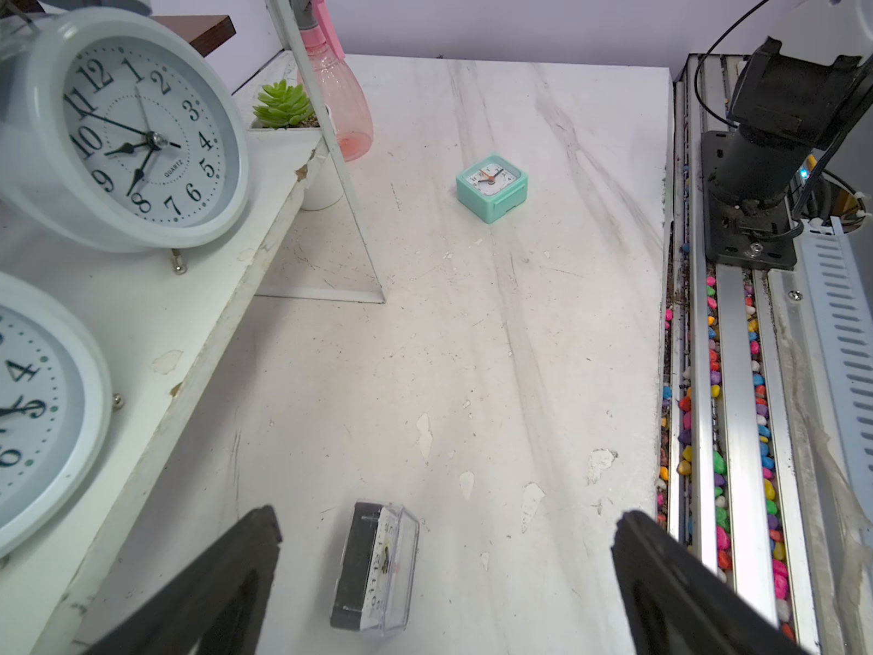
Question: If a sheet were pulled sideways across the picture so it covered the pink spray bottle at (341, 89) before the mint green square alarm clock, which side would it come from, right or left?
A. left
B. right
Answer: A

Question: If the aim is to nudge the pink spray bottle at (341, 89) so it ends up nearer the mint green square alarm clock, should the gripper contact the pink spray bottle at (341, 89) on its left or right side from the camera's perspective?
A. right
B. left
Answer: B

